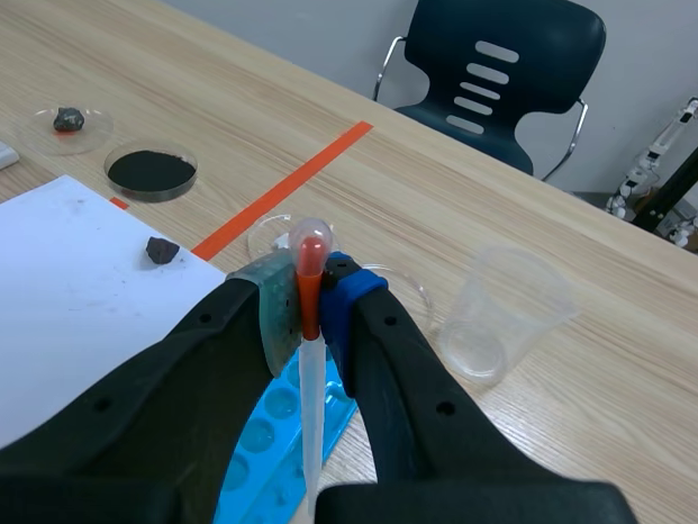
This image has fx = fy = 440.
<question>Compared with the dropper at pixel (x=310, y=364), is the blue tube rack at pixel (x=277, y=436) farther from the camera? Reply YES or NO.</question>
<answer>YES</answer>
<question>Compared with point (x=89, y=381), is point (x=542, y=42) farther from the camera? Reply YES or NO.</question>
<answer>YES</answer>
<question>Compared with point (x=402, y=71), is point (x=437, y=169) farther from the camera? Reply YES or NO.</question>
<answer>NO</answer>
